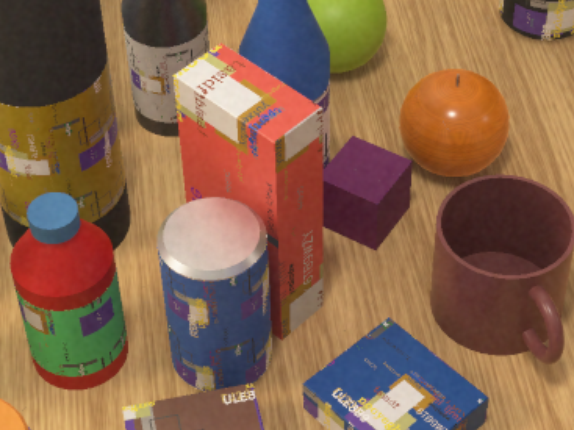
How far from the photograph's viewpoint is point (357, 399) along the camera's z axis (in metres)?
0.913

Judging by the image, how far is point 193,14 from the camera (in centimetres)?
103.9

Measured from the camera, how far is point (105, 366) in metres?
0.949

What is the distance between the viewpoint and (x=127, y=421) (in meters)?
0.908

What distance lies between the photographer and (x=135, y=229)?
3.441ft

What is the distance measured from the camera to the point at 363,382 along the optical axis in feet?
3.023

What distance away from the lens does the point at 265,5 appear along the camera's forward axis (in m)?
0.923

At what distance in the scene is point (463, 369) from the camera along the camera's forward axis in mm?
961
